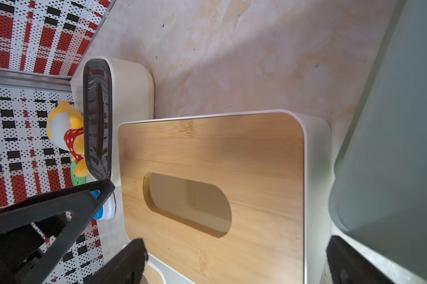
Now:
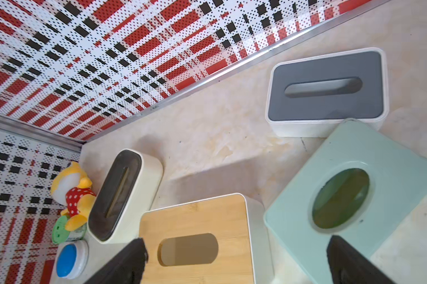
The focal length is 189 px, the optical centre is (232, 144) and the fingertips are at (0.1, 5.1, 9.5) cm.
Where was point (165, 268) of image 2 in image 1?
[155, 214]
